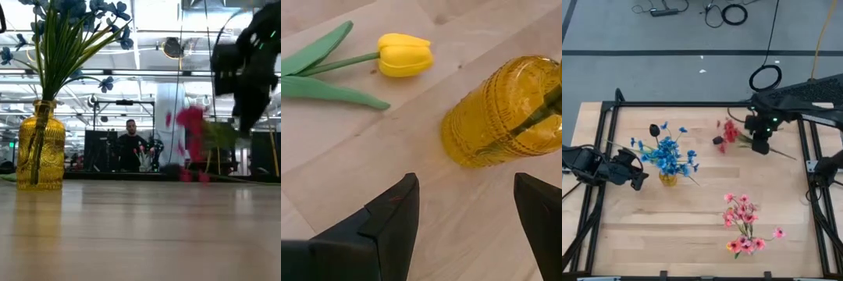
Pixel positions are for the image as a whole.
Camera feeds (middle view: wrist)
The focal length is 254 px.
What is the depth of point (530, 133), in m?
0.146
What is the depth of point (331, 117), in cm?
19.4
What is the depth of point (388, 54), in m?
0.192
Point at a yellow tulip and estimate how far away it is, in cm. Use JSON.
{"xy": [403, 54], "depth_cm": 19.6}
